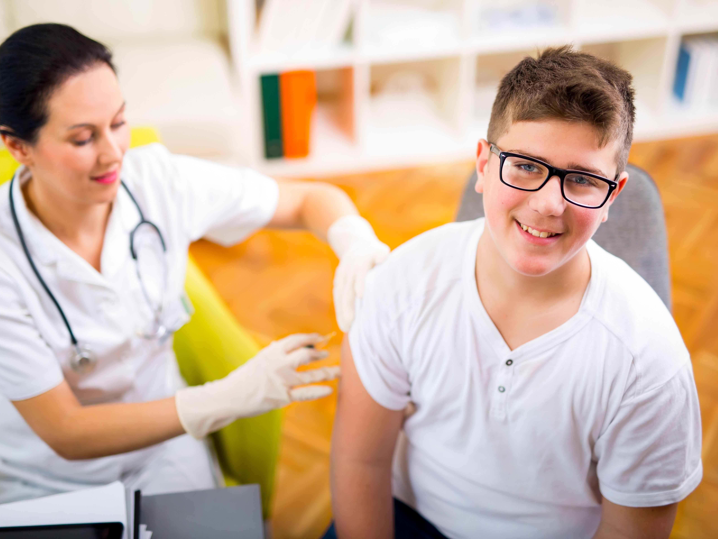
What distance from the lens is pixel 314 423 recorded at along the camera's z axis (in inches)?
77.6

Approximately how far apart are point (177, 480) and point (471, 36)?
2227 mm

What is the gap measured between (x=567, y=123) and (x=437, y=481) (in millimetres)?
606

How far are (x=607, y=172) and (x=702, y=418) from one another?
4.47 feet

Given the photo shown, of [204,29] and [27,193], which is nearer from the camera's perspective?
[27,193]

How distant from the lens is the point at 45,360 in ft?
3.74

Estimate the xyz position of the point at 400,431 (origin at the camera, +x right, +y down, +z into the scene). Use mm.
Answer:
(75, 293, 1241)

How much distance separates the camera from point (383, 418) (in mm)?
1099

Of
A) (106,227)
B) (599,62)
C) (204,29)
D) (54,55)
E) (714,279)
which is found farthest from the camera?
(204,29)

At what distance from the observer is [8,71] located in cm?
107

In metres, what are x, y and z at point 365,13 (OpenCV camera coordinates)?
(0.03, -1.02, 2.74)

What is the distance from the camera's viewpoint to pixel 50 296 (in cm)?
118

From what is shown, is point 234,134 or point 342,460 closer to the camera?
point 342,460

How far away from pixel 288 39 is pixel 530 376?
2.10 meters

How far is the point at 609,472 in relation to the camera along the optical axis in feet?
3.18

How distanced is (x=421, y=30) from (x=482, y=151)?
2087mm

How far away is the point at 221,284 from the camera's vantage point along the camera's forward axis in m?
2.46

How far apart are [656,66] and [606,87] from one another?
8.55 ft

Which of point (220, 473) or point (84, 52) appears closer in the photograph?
point (84, 52)

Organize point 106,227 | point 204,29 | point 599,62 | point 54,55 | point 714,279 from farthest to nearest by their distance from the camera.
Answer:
point 204,29 > point 714,279 > point 106,227 > point 54,55 > point 599,62

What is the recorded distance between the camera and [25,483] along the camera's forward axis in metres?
1.26

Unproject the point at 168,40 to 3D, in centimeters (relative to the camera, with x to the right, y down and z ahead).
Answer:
(-79, -94, 281)

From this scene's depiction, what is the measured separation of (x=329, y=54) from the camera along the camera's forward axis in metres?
2.79
